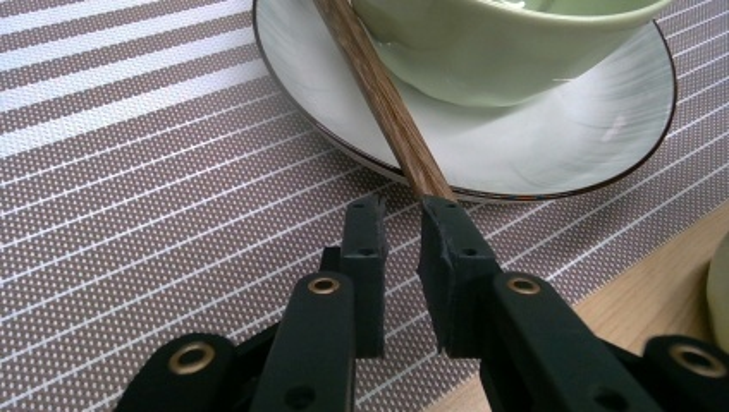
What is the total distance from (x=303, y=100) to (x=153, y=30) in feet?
0.329

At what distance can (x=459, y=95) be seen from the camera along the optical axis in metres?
0.142

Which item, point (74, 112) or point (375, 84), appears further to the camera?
point (74, 112)

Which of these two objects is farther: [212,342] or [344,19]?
[344,19]

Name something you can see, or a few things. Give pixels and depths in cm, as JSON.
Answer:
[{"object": "chopstick", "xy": [377, 93], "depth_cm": 11.2}]

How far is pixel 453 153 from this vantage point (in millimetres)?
157

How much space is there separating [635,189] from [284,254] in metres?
0.157

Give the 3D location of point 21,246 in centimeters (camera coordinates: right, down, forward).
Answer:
(-11.8, 1.4, 12.8)

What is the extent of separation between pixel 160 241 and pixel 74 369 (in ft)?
0.149

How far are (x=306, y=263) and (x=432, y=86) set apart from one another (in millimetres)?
82

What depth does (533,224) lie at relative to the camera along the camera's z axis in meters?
0.154

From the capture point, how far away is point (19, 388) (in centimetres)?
11.0

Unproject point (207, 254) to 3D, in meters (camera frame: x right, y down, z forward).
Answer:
(-0.057, 0.017, 0.134)

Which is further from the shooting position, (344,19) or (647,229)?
(647,229)

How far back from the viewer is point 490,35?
0.105 meters

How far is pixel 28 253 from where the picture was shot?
0.127 metres

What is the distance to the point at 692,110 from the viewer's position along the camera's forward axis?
195mm

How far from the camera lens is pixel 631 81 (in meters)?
0.168
